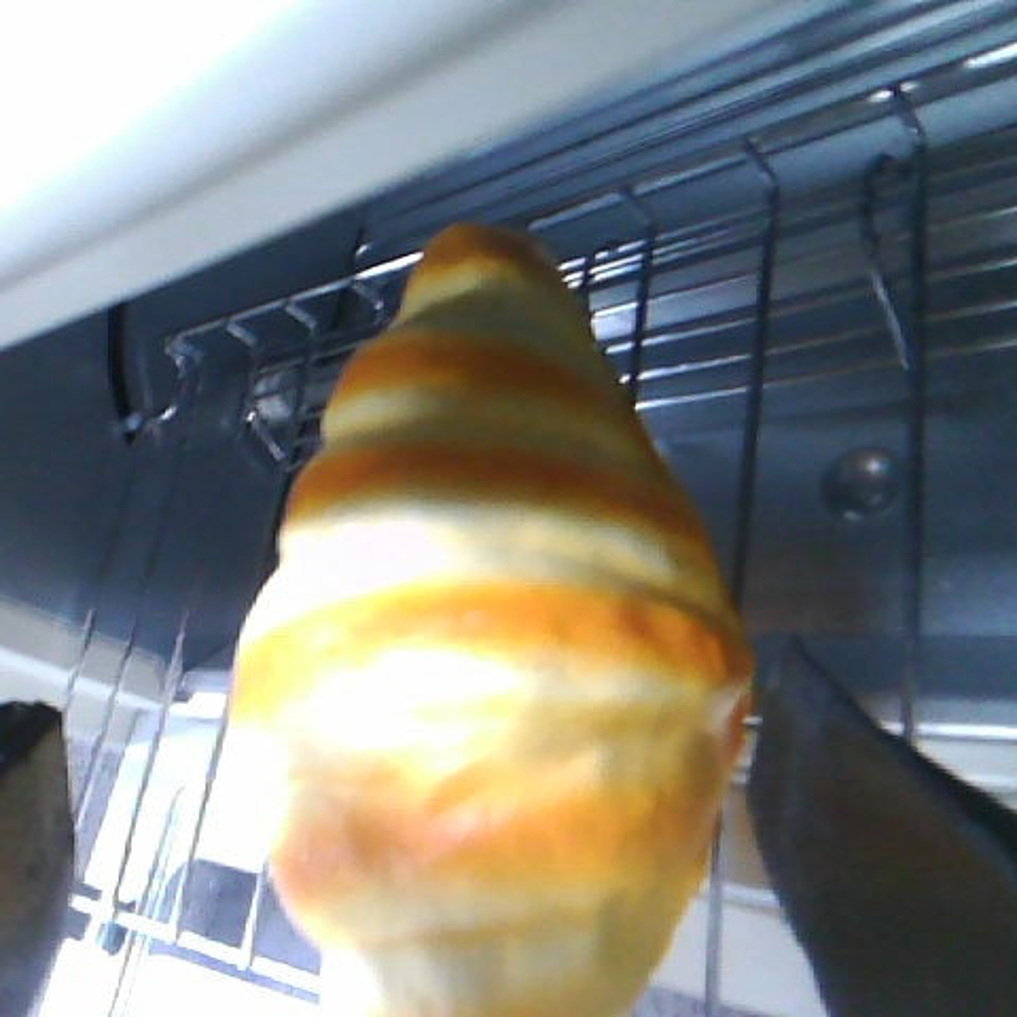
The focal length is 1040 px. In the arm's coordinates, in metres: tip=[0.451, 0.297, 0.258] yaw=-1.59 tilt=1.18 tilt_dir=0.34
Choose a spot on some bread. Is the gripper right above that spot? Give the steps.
Bread: pixel (496, 657)
Going straight down, the gripper lands at: (473, 800)
Offset right in the image ≈ 0.010 m
Offset up in the image ≈ 0.013 m
Image right, in the arm's axes = (cos(yaw), sin(yaw)) = (cos(-1.59), sin(-1.59)) = (-0.019, -1.000)
Image up, in the arm's axes = (-sin(yaw), cos(yaw)) = (1.000, -0.019)
Move = offset right × image right + offset up × image up = 0.010 × (-0.019, -1.000) + 0.013 × (1.000, -0.019) = (0.013, -0.010) m
Goal = tip + move = (0.451, 0.297) + (0.013, -0.010) = (0.464, 0.287) m
Length of the move = √(0.013² + (-0.010)²) = 0.016 m
Lined up (within 0.02 m)? 0.016 < 0.02, so yes
